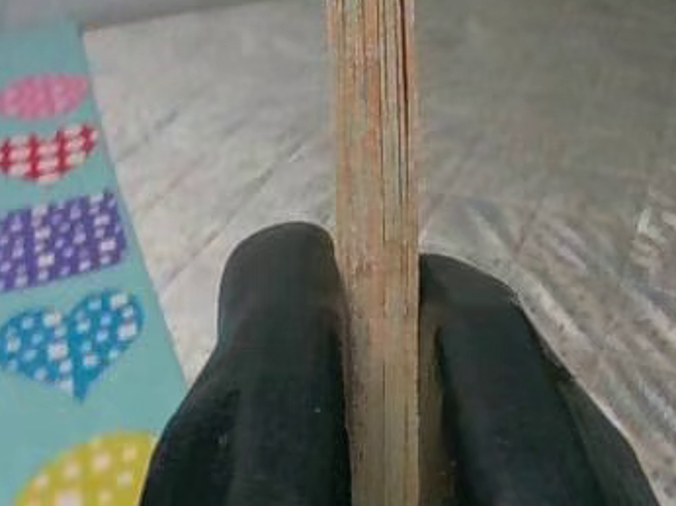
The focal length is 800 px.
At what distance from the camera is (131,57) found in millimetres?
1106

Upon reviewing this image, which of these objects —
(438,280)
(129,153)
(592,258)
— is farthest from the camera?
(129,153)

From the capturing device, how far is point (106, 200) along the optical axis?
2.681 ft

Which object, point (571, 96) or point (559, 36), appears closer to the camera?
point (571, 96)

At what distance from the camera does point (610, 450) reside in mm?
68

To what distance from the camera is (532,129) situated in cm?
91.5

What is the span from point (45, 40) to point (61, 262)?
1.802 feet

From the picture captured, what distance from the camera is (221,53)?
1110mm

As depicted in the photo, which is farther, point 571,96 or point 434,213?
point 571,96

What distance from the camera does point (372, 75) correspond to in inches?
3.47

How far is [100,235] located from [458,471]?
2.432ft

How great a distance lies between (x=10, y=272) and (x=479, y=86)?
602 mm

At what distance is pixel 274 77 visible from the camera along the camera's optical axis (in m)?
1.048

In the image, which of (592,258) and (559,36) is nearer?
(592,258)

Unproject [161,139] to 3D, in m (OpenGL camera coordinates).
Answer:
(-0.204, 0.131, -0.917)

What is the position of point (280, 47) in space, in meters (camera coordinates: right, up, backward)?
(-0.081, 0.291, -1.126)

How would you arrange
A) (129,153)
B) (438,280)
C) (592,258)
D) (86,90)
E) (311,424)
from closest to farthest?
(311,424) → (438,280) → (592,258) → (129,153) → (86,90)

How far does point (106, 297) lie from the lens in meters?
0.695

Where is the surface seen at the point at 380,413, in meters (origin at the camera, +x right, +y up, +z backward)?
(0.004, -0.016, -0.082)

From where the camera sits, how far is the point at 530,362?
0.072 m

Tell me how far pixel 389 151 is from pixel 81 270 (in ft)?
2.243

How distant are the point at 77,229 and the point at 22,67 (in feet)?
1.339

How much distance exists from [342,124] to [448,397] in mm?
34
